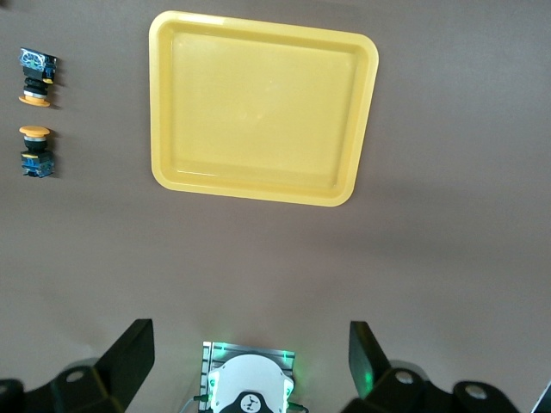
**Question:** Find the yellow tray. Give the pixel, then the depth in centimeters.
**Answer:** (x=263, y=107), 53 cm

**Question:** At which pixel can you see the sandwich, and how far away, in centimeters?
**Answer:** Not in this picture

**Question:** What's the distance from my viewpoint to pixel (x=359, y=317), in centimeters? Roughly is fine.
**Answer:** Approximately 67 cm

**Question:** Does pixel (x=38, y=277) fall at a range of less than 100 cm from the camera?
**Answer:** Yes

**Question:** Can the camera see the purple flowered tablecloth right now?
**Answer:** No

